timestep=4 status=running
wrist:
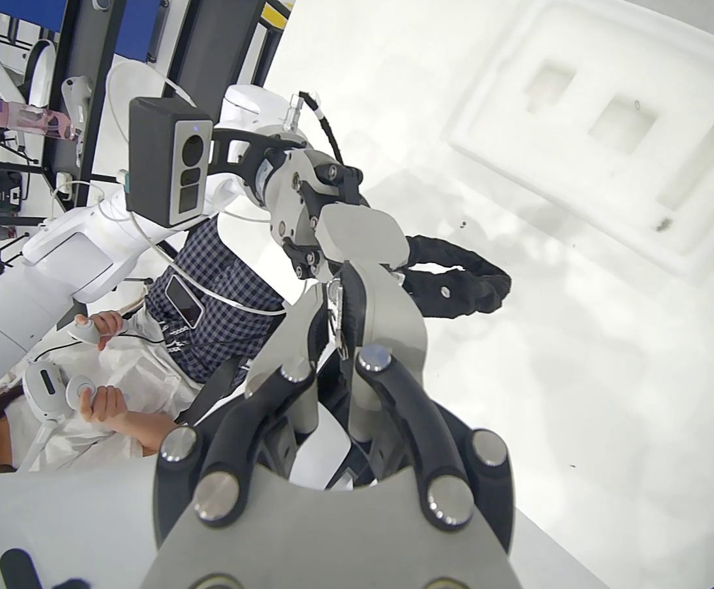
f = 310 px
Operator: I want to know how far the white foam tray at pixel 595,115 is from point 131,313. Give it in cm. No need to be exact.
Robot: That's roughly 125 centimetres.
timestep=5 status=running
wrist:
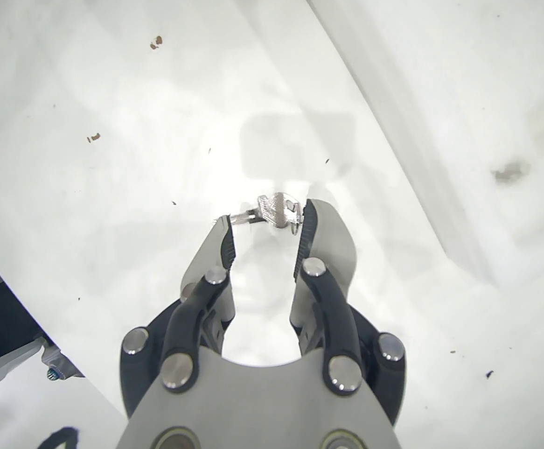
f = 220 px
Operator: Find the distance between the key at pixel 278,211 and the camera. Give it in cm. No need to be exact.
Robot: It's 15 centimetres away.
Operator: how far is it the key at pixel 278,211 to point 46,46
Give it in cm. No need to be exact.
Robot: Estimated: 21 centimetres.
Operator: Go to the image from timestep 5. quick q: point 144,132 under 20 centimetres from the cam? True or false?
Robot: true
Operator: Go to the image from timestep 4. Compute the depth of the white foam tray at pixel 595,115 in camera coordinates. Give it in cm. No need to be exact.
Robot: Maybe 32 centimetres.
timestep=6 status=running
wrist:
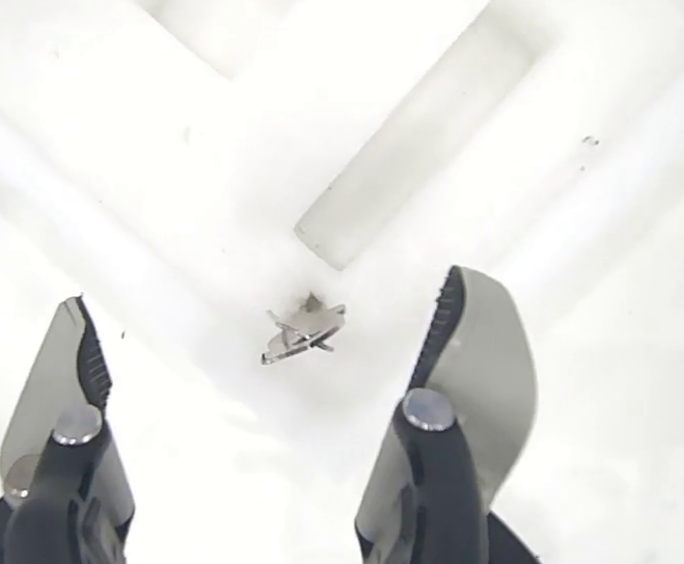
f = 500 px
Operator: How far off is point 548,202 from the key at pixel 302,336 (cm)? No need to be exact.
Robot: Roughly 9 centimetres in a straight line.
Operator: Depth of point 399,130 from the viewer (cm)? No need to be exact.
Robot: 17 centimetres.
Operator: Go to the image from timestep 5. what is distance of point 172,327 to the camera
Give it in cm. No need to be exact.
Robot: It's roughly 7 centimetres from the lens.
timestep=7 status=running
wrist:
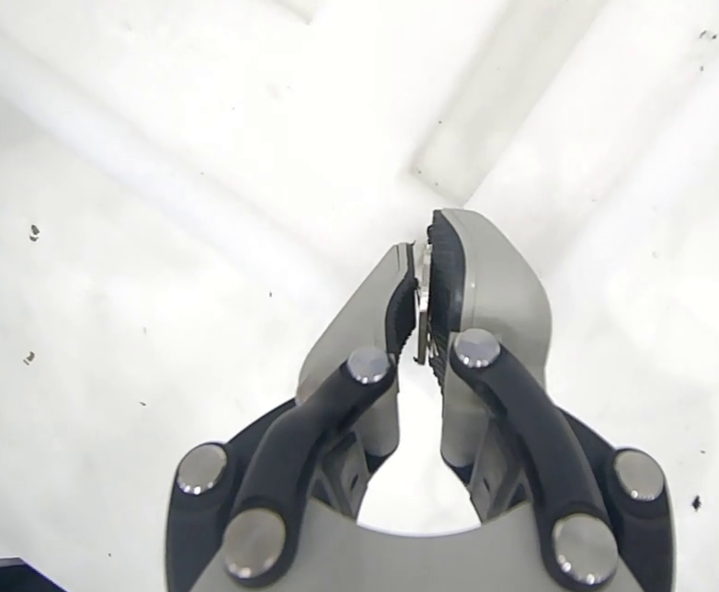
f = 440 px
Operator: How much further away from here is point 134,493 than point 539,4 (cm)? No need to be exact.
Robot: 19 centimetres behind.
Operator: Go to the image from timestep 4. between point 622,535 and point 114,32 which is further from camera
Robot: Probably point 114,32.
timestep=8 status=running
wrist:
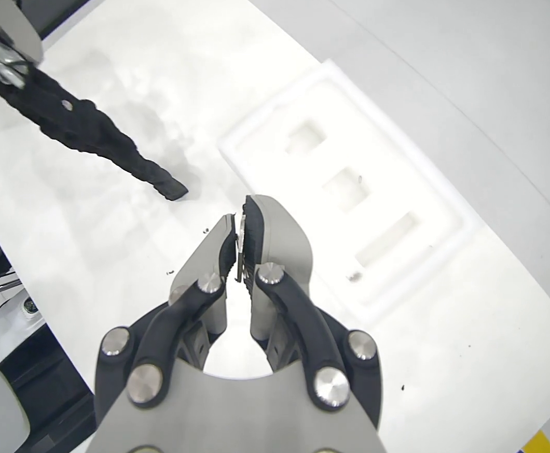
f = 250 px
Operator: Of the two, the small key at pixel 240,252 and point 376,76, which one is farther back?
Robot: Looks like point 376,76.
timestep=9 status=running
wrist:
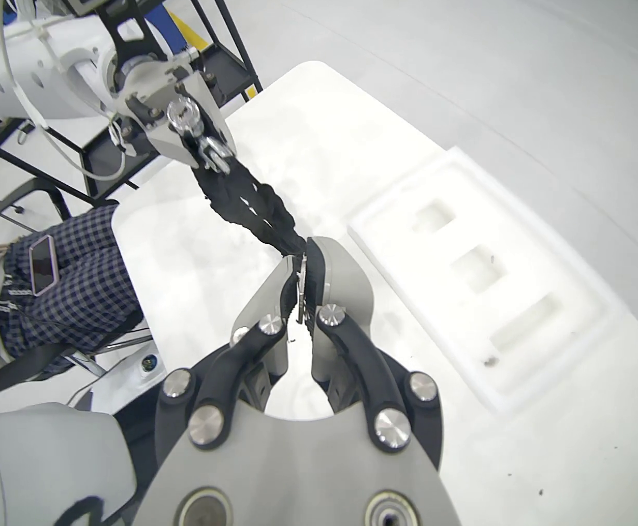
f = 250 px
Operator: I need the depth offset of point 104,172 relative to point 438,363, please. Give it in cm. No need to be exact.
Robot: 56 centimetres more distance.
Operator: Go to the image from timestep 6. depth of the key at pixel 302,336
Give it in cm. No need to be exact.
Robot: Approximately 17 centimetres.
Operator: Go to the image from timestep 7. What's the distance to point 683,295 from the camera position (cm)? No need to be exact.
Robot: Roughly 15 centimetres from the viewpoint.
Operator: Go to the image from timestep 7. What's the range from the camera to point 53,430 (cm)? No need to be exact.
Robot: I'd estimate 31 centimetres.
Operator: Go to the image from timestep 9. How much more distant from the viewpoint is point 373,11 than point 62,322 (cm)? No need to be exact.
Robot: Point 373,11 is 95 centimetres farther back.
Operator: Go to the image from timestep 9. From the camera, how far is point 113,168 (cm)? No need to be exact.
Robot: Point 113,168 sits about 88 centimetres away.
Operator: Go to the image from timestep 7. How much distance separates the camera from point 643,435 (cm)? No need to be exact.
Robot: Roughly 18 centimetres from the viewpoint.
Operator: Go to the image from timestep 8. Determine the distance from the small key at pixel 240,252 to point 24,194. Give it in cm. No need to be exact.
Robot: ~49 centimetres
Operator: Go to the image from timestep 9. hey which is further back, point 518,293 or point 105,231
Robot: Point 105,231, I'd say.
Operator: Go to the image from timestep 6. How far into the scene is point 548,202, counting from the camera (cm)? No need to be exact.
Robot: Close to 17 centimetres.
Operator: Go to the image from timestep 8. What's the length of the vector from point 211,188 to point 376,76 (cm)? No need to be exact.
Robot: It comes to 104 centimetres.
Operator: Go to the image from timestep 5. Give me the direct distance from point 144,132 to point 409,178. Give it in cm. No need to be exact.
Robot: approx 18 centimetres
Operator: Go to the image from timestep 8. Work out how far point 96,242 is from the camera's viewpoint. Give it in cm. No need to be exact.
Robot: About 36 centimetres from the camera.
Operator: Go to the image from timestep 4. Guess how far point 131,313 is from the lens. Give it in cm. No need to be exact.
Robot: Around 100 centimetres.
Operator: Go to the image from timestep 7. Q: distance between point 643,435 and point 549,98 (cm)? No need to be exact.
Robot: Roughly 15 centimetres.
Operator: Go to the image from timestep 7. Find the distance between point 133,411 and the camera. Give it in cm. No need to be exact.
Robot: 27 centimetres, roughly.
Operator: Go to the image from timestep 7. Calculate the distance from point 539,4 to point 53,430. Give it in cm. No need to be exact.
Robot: Estimated: 35 centimetres.
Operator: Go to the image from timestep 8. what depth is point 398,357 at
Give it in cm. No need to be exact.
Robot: Estimated at 36 centimetres.
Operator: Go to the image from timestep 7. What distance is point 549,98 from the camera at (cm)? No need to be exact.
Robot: It's about 12 centimetres away.
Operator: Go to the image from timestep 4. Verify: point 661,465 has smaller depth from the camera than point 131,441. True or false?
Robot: true
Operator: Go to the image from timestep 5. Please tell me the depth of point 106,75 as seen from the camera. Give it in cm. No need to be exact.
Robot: It's roughly 14 centimetres from the lens.
